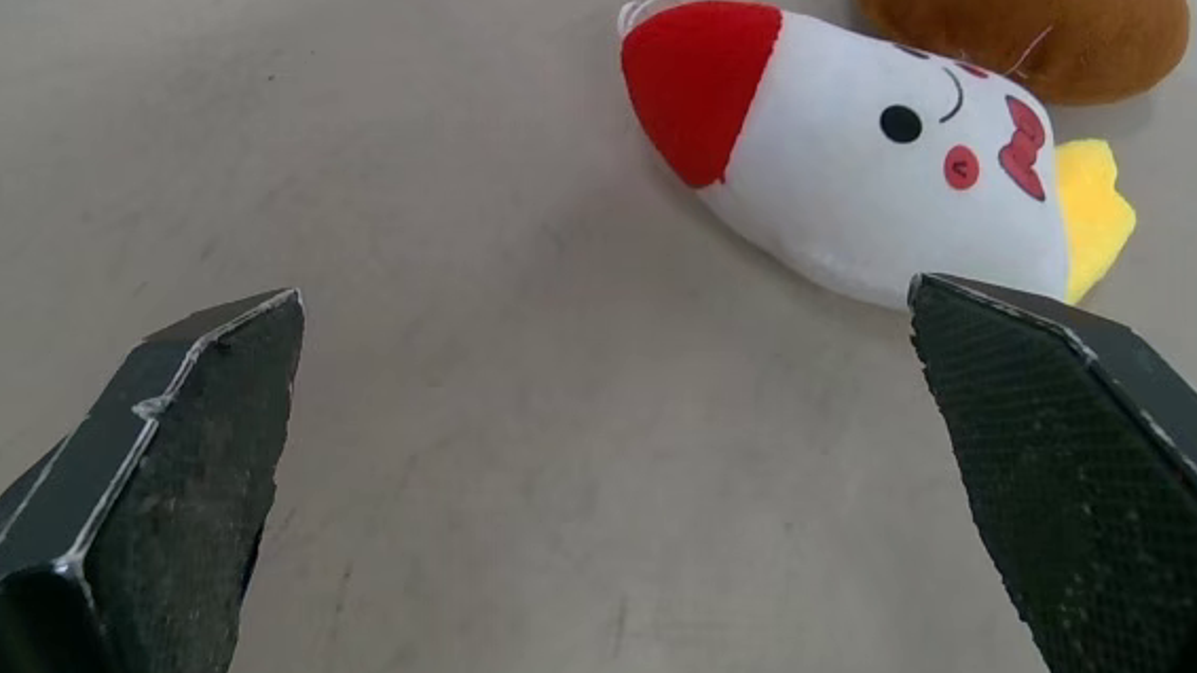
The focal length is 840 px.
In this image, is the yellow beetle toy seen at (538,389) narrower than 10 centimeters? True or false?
I can't tell, because I don't see any yellow beetle toy.
